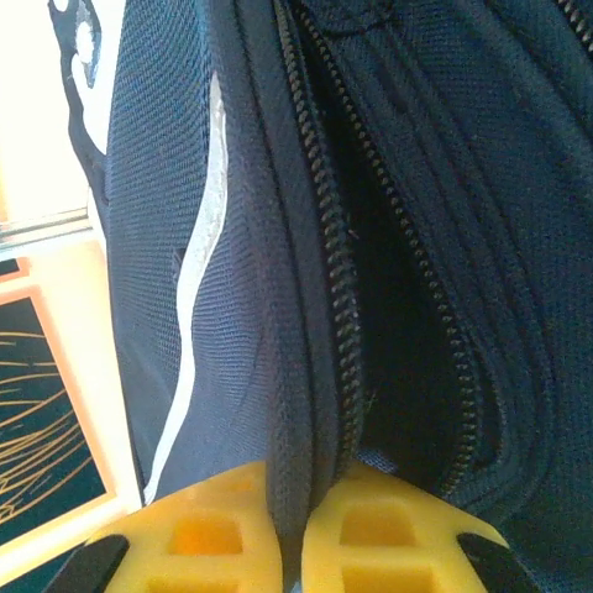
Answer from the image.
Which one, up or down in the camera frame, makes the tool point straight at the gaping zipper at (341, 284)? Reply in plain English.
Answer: Shift up, then it points at the gaping zipper at (341, 284).
